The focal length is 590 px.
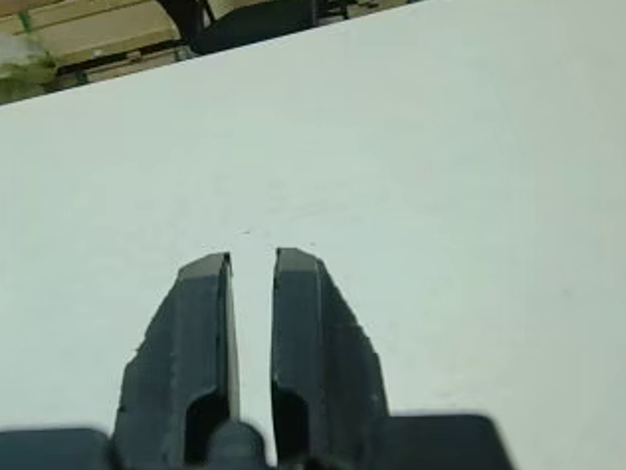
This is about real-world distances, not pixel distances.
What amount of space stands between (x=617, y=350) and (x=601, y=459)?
0.050 meters

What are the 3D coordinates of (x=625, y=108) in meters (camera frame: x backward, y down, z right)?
(-0.382, -0.075, 0.186)

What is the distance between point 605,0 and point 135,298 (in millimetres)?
495

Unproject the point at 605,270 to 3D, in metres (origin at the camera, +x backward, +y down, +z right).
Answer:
(-0.257, 0.016, 0.121)

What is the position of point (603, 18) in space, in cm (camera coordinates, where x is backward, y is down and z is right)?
(-52.5, -17.5, 23.6)

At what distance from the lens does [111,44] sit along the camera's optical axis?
264.8 centimetres

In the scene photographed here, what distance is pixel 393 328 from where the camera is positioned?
245mm

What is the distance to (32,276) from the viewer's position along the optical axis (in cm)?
32.9

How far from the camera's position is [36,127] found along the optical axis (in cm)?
56.3

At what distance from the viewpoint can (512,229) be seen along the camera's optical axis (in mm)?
293

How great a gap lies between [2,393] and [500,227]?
0.245m

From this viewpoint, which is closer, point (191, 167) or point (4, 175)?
point (191, 167)

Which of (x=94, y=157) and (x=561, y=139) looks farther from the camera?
(x=94, y=157)

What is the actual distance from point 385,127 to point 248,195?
0.114 m

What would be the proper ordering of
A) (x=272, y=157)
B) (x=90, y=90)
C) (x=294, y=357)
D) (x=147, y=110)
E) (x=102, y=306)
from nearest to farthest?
(x=294, y=357), (x=102, y=306), (x=272, y=157), (x=147, y=110), (x=90, y=90)

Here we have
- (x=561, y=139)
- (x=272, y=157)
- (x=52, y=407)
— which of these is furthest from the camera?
(x=272, y=157)

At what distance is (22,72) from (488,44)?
235.9cm

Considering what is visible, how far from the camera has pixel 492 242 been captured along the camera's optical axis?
28.6cm

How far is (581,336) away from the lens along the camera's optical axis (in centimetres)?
22.7

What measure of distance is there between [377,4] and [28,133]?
2540 mm

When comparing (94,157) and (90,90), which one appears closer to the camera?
(94,157)

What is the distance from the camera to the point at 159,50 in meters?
2.719

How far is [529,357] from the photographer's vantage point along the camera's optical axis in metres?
0.221
